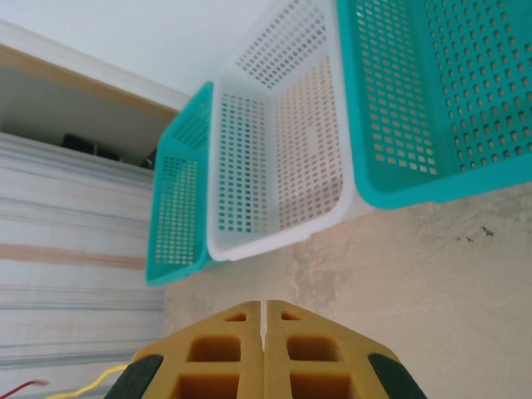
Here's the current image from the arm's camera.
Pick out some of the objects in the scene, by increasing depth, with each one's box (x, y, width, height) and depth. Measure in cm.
teal plastic basket: [337, 0, 195, 209]; 34.4 cm
white plastic basket: [207, 0, 165, 261]; 53.7 cm
teal plastic basket: [145, 82, 68, 203]; 70.7 cm

